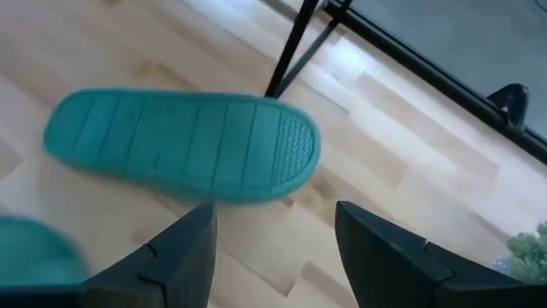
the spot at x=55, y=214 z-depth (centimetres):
29.4
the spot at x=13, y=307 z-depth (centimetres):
3.3
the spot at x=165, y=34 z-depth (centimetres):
40.7
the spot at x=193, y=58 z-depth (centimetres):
40.3
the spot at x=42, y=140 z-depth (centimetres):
31.6
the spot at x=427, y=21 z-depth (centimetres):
157.6
